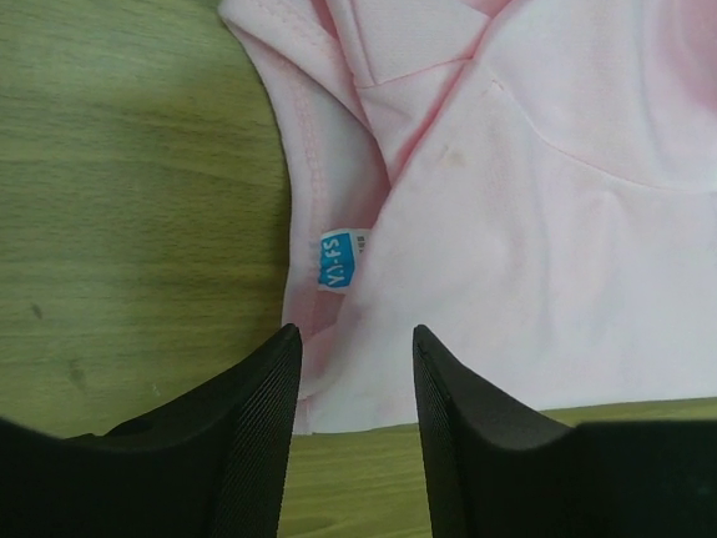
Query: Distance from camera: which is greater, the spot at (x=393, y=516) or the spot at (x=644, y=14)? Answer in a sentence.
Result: Of the spot at (x=393, y=516) and the spot at (x=644, y=14), the more remote from the camera is the spot at (x=393, y=516).
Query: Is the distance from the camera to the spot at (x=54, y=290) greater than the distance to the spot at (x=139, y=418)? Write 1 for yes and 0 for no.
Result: 1
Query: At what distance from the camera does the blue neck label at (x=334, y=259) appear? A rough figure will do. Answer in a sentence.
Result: The blue neck label at (x=334, y=259) sits 18 centimetres from the camera.
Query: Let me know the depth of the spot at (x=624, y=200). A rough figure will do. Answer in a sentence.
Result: The estimated depth of the spot at (x=624, y=200) from the camera is 21 centimetres.
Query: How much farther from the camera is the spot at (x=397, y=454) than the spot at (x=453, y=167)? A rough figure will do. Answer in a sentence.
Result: Compared with the spot at (x=453, y=167), the spot at (x=397, y=454) is farther from the lens by 6 centimetres.
